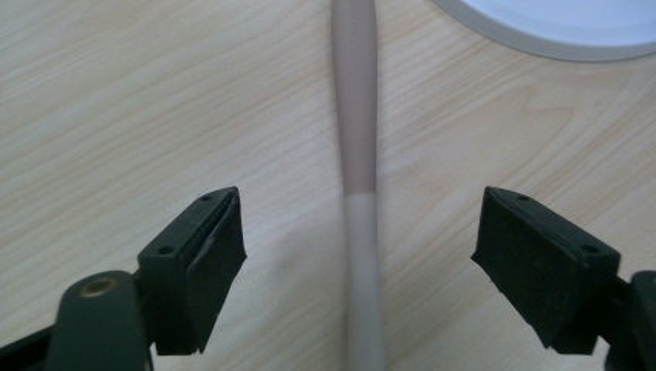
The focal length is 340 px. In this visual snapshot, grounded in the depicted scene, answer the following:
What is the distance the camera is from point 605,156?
0.551 ft

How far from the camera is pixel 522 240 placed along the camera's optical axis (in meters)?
0.080

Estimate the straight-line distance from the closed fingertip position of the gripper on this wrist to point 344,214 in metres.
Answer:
0.046

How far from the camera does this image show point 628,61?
0.594 feet

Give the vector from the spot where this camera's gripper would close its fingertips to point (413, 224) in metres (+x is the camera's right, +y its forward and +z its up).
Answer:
(0.031, 0.045, -0.011)

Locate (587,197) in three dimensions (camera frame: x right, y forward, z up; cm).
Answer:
(12.7, 16.3, -0.6)

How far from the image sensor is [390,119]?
171 millimetres

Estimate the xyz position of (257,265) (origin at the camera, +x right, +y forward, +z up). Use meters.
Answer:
(-0.032, 0.152, -0.036)

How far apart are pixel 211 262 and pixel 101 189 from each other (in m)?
0.116

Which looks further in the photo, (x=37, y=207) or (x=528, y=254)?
(x=37, y=207)

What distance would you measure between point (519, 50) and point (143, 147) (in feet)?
0.666

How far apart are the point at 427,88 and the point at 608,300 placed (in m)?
0.132

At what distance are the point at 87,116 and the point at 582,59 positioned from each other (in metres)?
0.259

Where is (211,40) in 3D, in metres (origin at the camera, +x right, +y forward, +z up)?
(-0.063, 0.180, 0.078)

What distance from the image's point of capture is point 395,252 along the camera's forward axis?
155mm

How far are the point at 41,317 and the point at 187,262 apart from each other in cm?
13.0

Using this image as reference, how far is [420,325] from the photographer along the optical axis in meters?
0.148

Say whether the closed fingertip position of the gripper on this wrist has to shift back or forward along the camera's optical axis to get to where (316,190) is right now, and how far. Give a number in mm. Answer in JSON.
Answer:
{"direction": "forward", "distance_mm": 48}

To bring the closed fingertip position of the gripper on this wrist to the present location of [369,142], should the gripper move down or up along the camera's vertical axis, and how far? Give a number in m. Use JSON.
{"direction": "up", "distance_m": 0.029}

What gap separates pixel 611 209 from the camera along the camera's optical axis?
0.162 meters

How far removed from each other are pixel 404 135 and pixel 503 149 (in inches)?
1.98

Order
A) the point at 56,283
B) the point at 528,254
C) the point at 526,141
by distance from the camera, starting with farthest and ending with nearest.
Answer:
1. the point at 526,141
2. the point at 56,283
3. the point at 528,254

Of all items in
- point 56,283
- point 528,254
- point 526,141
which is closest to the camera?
point 528,254

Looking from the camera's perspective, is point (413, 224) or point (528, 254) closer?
point (528, 254)

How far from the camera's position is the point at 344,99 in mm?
172

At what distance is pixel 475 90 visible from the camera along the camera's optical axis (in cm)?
17.6
